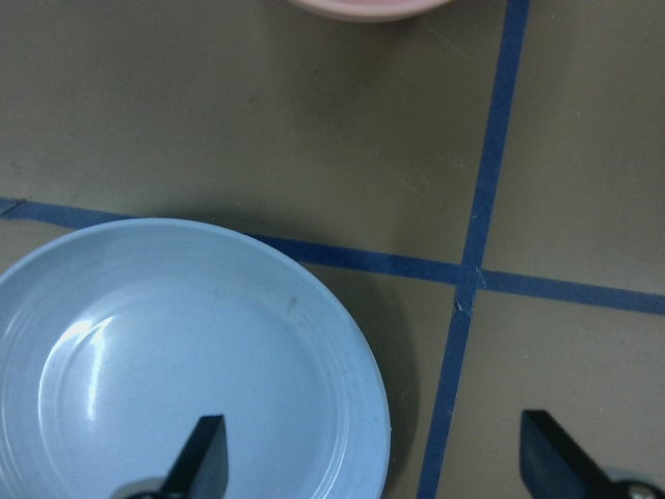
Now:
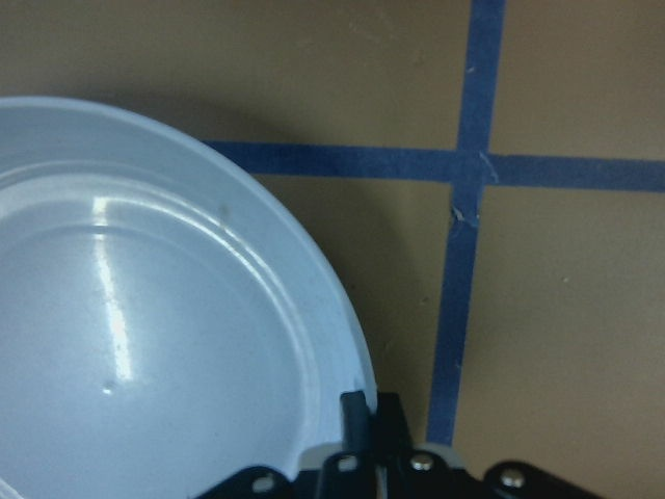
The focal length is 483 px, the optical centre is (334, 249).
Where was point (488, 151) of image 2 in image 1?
[481, 267]
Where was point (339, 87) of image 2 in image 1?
[390, 217]
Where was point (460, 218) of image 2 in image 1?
[460, 309]
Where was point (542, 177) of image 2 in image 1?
[514, 287]
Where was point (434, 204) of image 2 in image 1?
[444, 298]
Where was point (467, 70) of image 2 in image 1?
[471, 216]
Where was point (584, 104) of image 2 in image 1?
[542, 245]
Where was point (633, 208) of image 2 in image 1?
[570, 313]
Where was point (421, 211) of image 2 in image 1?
[434, 302]
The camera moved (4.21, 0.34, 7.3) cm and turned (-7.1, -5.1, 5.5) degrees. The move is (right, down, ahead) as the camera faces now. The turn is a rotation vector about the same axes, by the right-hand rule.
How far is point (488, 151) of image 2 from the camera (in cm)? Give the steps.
Match in image 1: (481, 267)
Lens distortion: small
Corrected for the turn = (481, 267) rotated by (7.1, 5.1, -5.5) degrees = (528, 190)
Shift in x = 528 - 488 = 40 px
Pixels from centre = 528 - 334 = 194 px
Depth = (focal length · move right - pixels from centre · move ahead) / shift = (483 · 4.21 - 194 · 7.3) / 40 = (2033.43 - 1416.2) / 40 = 617.23 / 40 = 15.4 cm
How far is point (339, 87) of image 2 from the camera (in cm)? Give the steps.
Match in image 1: (390, 217)
Lens distortion: small
Corrected for the turn = (390, 217) rotated by (7.1, 5.1, -5.5) degrees = (429, 148)
Shift in x = 429 - 339 = 90 px
Pixels from centre = 429 - 334 = 95 px
Depth = (focal length · move right - pixels from centre · move ahead) / shift = (483 · 4.21 - 95 · 7.3) / 90 = (2033.43 - 693.5) / 90 = 1339.93 / 90 = 14.9 cm
